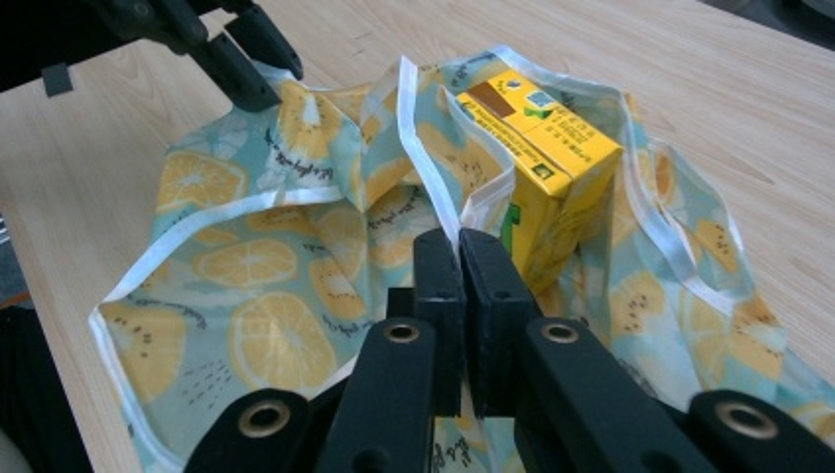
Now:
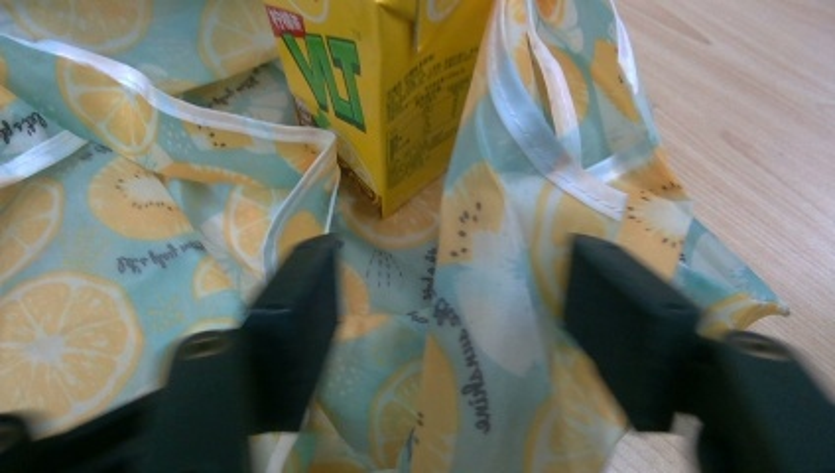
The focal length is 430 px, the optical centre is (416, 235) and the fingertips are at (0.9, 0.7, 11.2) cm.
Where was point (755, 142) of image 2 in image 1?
[825, 270]
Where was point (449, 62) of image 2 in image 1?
[575, 215]
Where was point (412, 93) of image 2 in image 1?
[549, 235]
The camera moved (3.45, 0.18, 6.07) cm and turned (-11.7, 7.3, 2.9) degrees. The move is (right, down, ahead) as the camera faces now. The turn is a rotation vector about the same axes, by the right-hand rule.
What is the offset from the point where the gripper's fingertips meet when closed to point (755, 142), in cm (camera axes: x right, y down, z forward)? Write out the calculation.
In image 1: (825, 270)
Lens distortion: small
With the camera's turn undone = (825, 270) rotated by (11.7, -7.3, -2.9) degrees = (733, 165)
Disparity in y = 165 - 142 = 23 px
Pixels from centre = 165 - 235 = -70 px
Depth = (focal length · move down - pixels from centre · move ahead) / disparity = (430 · 0.18 - (-70) · 6.07) / 23 = (77.4 - (-424.9)) / 23 = 502.3 / 23 = 21.8 cm
Right of the camera ≈ 17.4 cm
Down from the camera ≈ -4.8 cm
From the fingertips = (right, down, depth) - fingertips = (17.4, -4.8, 21.8) - (0.9, 0.7, 11.2) = (16.5, -5.5, 10.6) cm
Would the fingertips close on that exact spot? no
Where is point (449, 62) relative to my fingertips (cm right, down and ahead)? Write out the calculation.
In image 1: (575, 215)
Lens distortion: small
With the camera's turn undone = (575, 215) rotated by (11.7, -7.3, -2.9) degrees = (516, 121)
Disparity in x = 516 - 449 = 67 px
Pixels from centre = 516 - 416 = 100 px
Depth = (focal length · move right - pixels from centre · move ahead) / disparity = (430 · 3.45 - 100 · 6.07) / 67 = (1483.5 - 607) / 67 = 876.5 / 67 = 13.1 cm
Right of the camera = (x - centre x) · depth / focal length = (449 - 416) · 13.1 / 430 = 1.0 cm
Down from the camera = (y - centre y) · depth / focal length = (62 - 235) · 13.1 / 430 = -5.3 cm
From the fingertips = (right, down, depth) - fingertips = (1.0, -5.3, 13.1) - (0.9, 0.7, 11.2) = (0.1, -6.0, 1.9) cm
Would the fingertips close on that exact spot? no
